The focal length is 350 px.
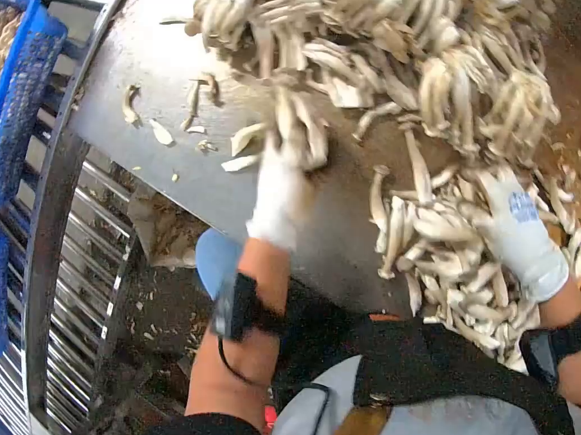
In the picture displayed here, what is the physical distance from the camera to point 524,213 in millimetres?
298

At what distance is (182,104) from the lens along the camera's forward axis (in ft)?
1.796

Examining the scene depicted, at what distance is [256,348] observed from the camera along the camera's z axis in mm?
350

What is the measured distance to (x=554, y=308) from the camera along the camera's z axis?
279 mm

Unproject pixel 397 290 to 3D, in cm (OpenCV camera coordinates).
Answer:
(16.6, 11.1, 50.9)

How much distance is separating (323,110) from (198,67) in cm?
22.4

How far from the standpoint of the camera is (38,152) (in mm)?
655

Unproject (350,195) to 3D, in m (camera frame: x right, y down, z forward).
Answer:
(0.090, -0.034, 0.512)

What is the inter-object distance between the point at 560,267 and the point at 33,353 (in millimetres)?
1302

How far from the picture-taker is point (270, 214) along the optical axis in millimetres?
391

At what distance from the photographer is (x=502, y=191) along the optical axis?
1.028 ft

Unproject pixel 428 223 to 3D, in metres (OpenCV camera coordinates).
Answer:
(0.195, 0.006, 0.460)

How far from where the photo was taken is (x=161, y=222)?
1.038 meters

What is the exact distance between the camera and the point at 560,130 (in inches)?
16.07
